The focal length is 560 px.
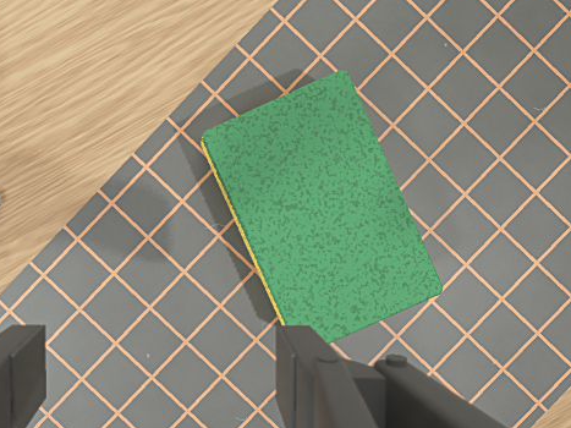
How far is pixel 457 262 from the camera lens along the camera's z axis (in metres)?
0.310

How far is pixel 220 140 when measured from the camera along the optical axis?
0.247 m

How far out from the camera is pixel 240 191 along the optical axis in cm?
24.9

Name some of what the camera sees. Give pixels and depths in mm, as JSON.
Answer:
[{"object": "sponge", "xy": [322, 209], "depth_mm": 256}]

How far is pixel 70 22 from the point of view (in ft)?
0.888

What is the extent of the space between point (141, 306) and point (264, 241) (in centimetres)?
8.1

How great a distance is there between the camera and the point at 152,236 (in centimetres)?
28.3

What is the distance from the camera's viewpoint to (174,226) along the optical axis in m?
0.284

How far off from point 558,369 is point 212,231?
195mm

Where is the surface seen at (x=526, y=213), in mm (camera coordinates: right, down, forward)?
(122, -1, 315)

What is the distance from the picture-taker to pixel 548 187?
0.316m

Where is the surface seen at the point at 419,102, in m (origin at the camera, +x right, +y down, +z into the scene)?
(0.068, -0.058, 0.302)

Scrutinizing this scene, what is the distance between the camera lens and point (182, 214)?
0.934 feet
